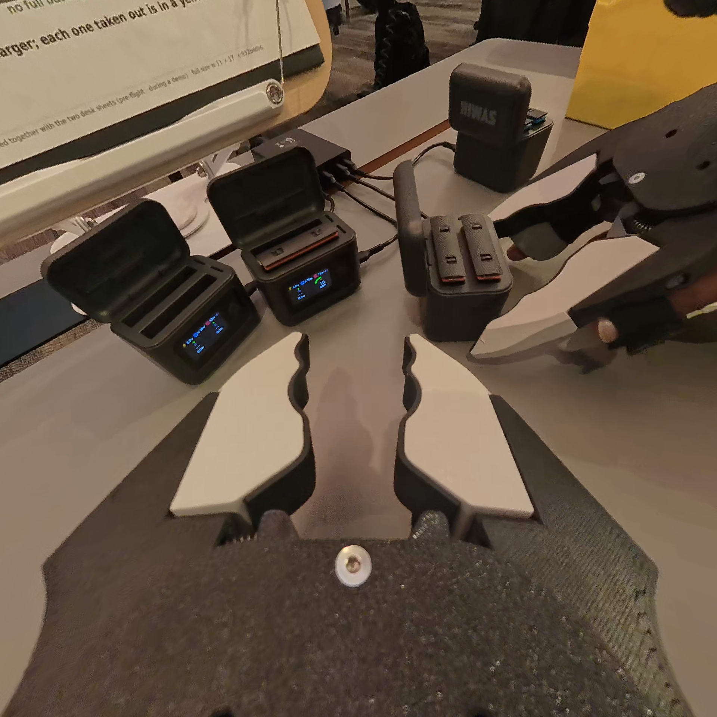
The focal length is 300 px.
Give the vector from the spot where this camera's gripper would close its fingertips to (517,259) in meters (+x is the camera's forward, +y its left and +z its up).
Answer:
(0.092, -0.126, 0.068)

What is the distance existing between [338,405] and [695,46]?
1.398ft

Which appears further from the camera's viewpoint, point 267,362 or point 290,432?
point 267,362

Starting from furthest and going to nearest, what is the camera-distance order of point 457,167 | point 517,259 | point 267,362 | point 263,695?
point 457,167, point 517,259, point 267,362, point 263,695

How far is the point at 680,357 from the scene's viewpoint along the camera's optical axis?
0.615 ft

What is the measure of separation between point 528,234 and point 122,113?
269 millimetres

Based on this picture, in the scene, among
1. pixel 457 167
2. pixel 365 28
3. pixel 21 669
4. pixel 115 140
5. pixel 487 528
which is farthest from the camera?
pixel 365 28

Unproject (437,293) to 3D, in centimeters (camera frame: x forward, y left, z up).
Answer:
(17.2, -4.5, 3.7)

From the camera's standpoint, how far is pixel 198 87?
195mm

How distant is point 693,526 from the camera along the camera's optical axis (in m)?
0.142

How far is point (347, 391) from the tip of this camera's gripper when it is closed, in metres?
0.064

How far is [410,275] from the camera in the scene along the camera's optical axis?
0.168m

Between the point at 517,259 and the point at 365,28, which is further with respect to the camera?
the point at 365,28

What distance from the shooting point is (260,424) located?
8.0 centimetres

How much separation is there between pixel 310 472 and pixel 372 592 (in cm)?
3.4

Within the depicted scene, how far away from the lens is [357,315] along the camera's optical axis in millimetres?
234

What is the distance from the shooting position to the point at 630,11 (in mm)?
273

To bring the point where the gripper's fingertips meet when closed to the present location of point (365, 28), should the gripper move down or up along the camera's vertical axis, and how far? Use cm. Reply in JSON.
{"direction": "up", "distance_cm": 363.2}

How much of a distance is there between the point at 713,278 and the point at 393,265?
185 millimetres

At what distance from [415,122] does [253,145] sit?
1.071ft

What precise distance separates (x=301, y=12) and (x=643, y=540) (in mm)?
383

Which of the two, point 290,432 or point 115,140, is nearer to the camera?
point 290,432

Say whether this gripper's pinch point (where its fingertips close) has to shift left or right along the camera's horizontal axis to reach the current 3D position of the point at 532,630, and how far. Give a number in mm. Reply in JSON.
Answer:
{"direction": "right", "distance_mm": 26}

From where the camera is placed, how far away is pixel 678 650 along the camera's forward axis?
12.1 centimetres

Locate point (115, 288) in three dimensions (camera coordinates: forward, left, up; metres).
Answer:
(0.192, 0.155, 0.045)

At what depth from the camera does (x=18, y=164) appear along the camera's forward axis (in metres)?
0.164

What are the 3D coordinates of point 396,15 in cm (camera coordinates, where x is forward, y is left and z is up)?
(171.0, -21.3, 194.8)
